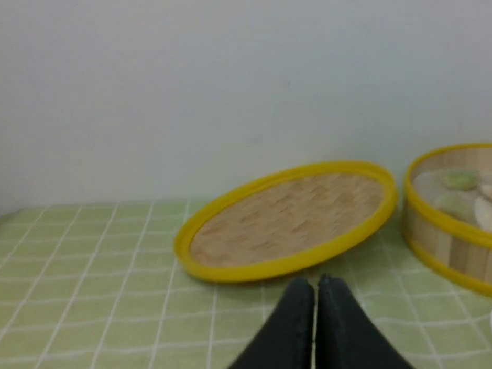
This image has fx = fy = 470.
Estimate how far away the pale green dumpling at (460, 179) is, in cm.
61.5
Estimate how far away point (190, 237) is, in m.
0.557
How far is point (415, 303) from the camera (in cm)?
45.8
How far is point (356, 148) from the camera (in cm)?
65.2
